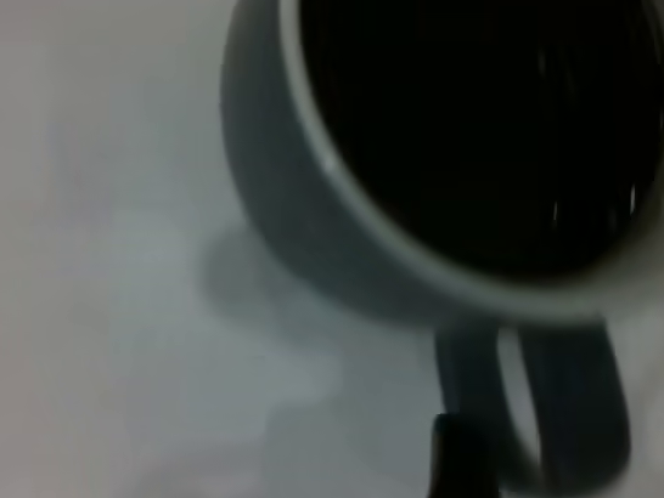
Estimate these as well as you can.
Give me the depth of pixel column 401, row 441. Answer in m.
Estimated at 0.203 m.
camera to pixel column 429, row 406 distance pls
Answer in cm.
Roughly 20.5 cm from the viewpoint.
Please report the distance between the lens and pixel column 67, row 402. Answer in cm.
The camera is 18.7 cm from pixel column 67, row 402.
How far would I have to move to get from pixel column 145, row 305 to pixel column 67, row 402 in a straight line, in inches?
1.2 in or so.
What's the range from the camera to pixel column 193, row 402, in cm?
19.3 cm or so.
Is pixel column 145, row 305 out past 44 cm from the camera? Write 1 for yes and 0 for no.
0
